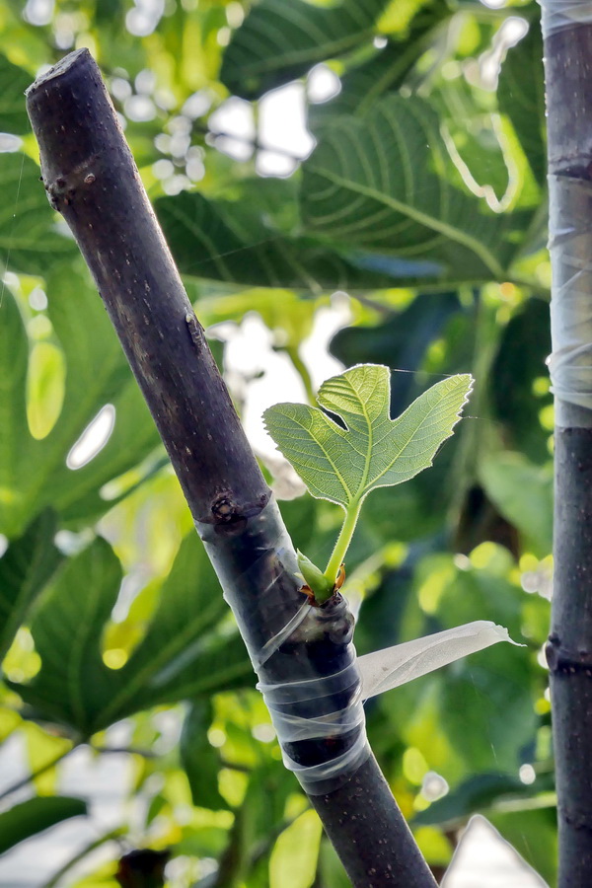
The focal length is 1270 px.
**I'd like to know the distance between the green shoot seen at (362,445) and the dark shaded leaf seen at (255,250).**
approx. 246 millimeters

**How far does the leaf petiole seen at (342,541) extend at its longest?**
approx. 20 millimeters

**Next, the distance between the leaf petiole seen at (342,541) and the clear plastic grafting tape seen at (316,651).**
approx. 27 millimeters

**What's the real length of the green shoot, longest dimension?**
approx. 59 millimeters

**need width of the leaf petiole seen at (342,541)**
approx. 3 millimeters

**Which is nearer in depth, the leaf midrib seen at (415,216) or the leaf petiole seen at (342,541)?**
the leaf petiole

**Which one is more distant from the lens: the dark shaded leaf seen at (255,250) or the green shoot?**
the dark shaded leaf

